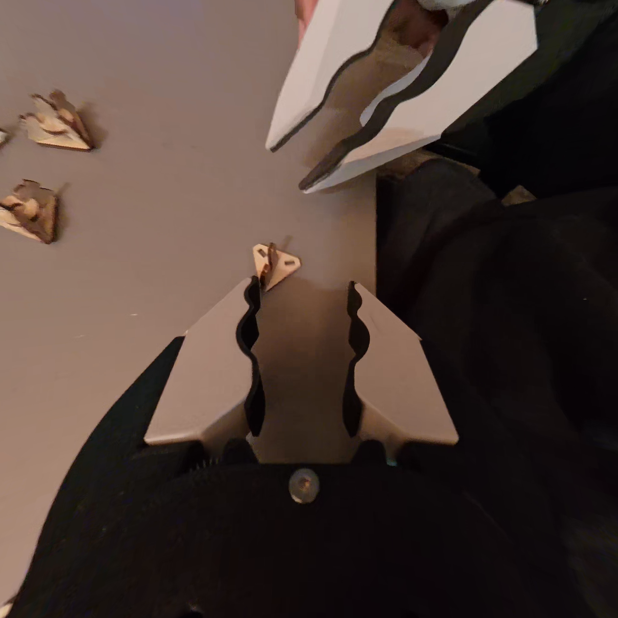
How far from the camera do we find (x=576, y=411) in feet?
0.427

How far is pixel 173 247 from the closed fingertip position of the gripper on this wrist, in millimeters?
82

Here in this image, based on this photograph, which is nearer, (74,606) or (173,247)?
(74,606)

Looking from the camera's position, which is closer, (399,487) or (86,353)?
(399,487)

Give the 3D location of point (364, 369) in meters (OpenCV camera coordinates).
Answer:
(0.017, 0.019, 0.081)

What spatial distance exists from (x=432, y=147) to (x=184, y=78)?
0.810ft

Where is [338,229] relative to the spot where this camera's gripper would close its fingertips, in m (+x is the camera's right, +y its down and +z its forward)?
(0.020, -0.038, 0.019)

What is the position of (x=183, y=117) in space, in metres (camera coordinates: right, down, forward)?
(-0.084, -0.129, 0.175)

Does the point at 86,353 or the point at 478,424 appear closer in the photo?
the point at 478,424

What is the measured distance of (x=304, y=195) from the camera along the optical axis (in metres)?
0.174

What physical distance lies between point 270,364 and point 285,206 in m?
0.102

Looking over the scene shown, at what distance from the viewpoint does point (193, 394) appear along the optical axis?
72 mm

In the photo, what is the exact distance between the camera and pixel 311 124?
189 millimetres

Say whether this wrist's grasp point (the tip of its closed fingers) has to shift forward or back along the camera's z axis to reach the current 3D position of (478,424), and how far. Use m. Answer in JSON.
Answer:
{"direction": "back", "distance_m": 0.087}

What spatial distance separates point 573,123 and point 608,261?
136 millimetres

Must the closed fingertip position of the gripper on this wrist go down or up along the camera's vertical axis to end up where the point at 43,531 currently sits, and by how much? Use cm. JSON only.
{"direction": "down", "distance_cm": 5.5}

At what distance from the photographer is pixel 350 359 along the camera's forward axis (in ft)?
0.499

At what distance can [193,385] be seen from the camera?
7.5cm

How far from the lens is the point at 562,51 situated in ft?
0.330

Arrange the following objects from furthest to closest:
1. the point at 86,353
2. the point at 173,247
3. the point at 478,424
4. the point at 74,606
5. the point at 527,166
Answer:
the point at 527,166
the point at 173,247
the point at 86,353
the point at 478,424
the point at 74,606

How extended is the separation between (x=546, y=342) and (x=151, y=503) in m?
0.189

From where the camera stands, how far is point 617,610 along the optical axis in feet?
0.363

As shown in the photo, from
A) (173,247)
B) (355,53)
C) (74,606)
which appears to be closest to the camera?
(74,606)

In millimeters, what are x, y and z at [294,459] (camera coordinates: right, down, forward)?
(-8, 78, 135)

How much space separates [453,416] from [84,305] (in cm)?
17.4

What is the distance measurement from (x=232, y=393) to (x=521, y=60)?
16.0 centimetres

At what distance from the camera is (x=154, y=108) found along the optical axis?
17.2cm
